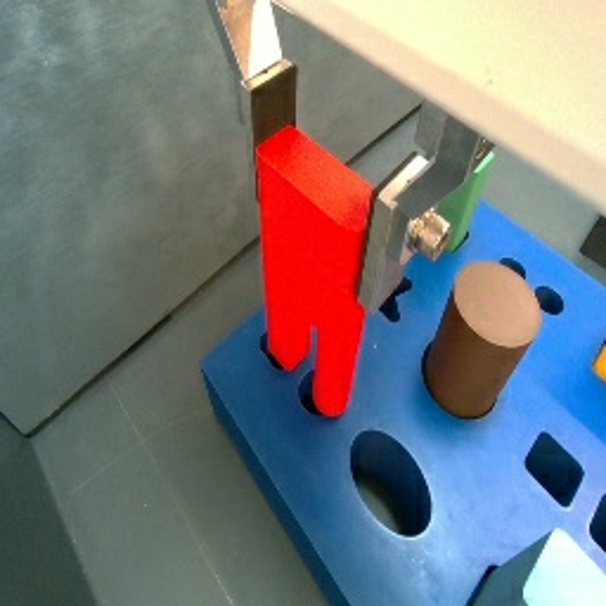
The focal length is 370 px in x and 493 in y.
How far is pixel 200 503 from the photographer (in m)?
0.230

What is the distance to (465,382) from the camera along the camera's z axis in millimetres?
186

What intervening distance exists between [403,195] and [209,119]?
9.88 inches

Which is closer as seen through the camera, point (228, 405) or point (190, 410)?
point (228, 405)

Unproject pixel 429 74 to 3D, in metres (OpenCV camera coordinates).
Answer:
(0.023, -0.029, 0.062)

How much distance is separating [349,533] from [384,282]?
10.2cm

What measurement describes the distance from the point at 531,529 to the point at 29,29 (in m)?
0.369

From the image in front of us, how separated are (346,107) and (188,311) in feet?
0.745

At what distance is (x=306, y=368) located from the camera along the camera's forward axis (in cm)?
21.8

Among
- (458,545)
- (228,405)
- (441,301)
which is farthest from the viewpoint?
(441,301)

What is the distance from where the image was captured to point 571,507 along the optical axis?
17.9cm

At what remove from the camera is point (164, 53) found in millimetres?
290

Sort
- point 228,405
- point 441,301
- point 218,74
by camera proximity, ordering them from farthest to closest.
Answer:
point 218,74 > point 441,301 > point 228,405

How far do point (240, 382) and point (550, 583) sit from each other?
0.153 metres

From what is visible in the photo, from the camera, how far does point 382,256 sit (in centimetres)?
11.0

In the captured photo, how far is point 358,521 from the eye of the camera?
0.176 m

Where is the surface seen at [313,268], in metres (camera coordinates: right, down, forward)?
(0.007, -0.011, 0.141)

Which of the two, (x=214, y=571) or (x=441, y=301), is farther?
(x=441, y=301)

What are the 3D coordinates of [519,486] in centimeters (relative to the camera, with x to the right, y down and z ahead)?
(11.2, 6.8, 18.3)

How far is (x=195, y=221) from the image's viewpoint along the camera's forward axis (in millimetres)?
304

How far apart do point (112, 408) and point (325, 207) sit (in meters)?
0.211

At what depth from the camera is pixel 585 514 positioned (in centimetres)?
17.7

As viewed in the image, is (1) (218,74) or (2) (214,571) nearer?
(2) (214,571)
